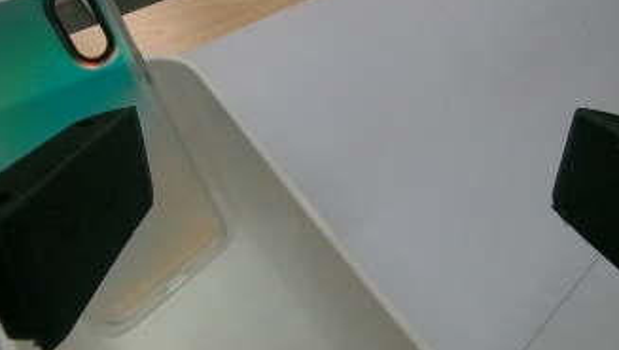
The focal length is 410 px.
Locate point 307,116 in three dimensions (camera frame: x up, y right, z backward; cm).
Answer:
(4.2, -0.1, -29.2)

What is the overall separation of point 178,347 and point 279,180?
11.0 centimetres

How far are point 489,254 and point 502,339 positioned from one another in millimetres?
47

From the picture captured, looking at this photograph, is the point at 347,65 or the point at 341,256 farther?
the point at 347,65

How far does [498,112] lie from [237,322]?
0.770 feet

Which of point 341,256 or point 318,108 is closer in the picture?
point 341,256

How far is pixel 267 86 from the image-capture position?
12.09 inches

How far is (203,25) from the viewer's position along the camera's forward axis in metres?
0.372

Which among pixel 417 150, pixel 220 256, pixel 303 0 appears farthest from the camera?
pixel 303 0

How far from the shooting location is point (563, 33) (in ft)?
1.181

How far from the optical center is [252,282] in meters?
0.222

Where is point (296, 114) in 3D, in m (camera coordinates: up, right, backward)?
(0.043, -0.009, -0.293)

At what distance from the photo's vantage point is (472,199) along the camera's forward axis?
0.851ft

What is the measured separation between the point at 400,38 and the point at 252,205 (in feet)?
0.726

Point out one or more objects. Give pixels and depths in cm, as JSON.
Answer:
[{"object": "teal phone case", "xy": [27, 101], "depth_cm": 15.6}]

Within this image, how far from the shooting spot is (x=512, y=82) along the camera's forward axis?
1.053 feet

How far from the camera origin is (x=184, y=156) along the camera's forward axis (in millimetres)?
204

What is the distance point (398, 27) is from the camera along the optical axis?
1.158 ft
